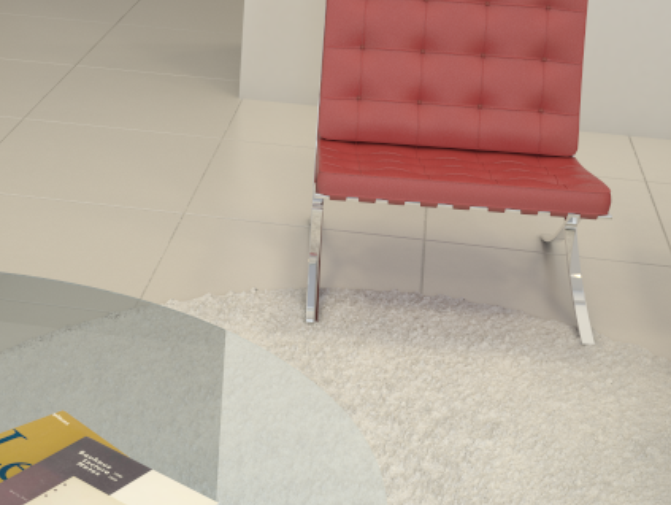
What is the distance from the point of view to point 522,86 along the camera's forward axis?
3.77 m

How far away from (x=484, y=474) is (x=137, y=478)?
1.13 metres

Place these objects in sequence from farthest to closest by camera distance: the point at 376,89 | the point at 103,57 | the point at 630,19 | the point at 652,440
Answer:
1. the point at 103,57
2. the point at 630,19
3. the point at 376,89
4. the point at 652,440

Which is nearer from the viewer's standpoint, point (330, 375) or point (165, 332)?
point (165, 332)

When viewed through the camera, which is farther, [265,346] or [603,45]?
[603,45]

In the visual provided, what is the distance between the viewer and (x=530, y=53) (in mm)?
3769

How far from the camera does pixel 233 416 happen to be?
227 cm

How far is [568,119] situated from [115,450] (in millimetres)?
2053

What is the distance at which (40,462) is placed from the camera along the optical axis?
78.6 inches

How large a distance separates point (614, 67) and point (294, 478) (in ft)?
10.6

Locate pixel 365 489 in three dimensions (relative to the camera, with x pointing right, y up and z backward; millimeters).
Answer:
(41, -342, -2113)

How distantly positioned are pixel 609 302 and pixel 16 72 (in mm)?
2574

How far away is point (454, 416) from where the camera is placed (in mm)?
3142

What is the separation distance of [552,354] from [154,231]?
118 cm

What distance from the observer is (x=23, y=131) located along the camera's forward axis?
465 cm

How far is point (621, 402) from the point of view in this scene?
3271mm

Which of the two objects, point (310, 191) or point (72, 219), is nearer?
point (72, 219)

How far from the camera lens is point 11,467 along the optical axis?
2027 mm

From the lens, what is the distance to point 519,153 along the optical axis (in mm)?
3811

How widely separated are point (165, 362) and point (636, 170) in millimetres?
2728

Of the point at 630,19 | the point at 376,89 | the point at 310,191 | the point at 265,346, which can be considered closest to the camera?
the point at 265,346

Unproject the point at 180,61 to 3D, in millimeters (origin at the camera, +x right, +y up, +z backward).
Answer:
(-623, 766, -5581)

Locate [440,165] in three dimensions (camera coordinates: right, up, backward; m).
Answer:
(0.26, 0.22, -3.60)
